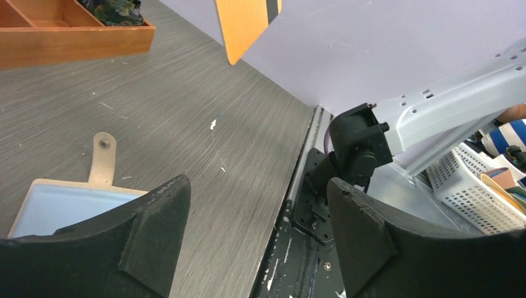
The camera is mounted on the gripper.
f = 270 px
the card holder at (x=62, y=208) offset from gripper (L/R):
16.8 centimetres to the left.
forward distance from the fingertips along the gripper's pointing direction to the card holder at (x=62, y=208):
2.5 centimetres.
